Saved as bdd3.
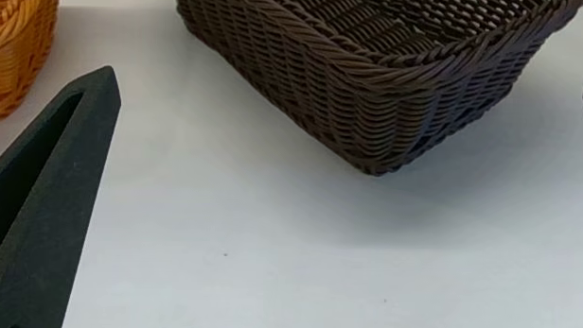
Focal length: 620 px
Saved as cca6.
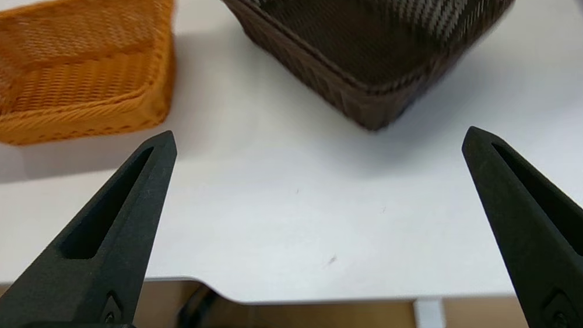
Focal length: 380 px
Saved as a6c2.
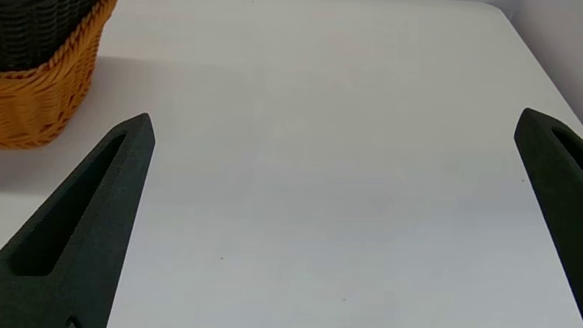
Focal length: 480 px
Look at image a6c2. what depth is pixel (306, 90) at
58.1 cm from the camera.

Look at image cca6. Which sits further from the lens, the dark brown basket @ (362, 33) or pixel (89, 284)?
The dark brown basket @ (362, 33), it's more distant.

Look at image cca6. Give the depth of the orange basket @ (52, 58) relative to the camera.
Roughly 53.4 cm from the viewpoint.

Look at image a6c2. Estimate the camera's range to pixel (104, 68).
Looks like 55.4 cm.

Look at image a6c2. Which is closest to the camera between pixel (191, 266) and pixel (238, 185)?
Pixel (191, 266) is in front.

